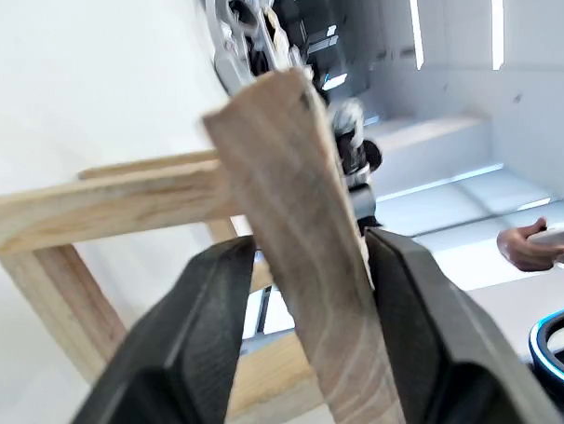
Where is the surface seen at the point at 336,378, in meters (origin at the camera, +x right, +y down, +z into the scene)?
(0.018, 0.056, 0.091)

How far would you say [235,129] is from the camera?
0.247ft

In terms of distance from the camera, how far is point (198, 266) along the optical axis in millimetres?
75

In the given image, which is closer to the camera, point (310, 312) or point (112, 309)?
point (310, 312)

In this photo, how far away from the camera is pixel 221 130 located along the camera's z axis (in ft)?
0.249

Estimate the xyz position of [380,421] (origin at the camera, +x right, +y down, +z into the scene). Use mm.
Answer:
(35, 76, 96)

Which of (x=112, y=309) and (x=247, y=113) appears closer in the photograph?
(x=247, y=113)

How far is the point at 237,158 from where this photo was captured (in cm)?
7.7

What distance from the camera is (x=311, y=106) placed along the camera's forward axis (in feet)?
0.237

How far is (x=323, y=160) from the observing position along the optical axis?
0.075 metres

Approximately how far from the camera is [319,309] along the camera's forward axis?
85 millimetres

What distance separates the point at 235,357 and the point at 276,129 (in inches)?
2.51

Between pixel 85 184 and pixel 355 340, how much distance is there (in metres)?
0.103

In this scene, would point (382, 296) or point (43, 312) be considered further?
point (43, 312)

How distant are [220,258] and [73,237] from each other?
6.2 centimetres

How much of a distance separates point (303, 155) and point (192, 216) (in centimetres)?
4.8

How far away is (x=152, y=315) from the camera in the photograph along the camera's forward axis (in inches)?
2.36

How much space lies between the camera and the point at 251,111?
0.242 feet

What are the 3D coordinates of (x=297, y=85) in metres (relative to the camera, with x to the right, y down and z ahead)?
(0.004, -0.031, 0.072)

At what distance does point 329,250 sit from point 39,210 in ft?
0.319
